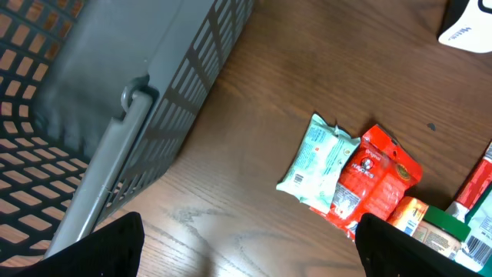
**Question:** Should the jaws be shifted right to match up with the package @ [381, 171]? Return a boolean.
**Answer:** true

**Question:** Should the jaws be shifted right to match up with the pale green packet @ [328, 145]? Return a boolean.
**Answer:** true

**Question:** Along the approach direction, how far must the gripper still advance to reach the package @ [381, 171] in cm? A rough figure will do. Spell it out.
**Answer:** twenty-four centimetres

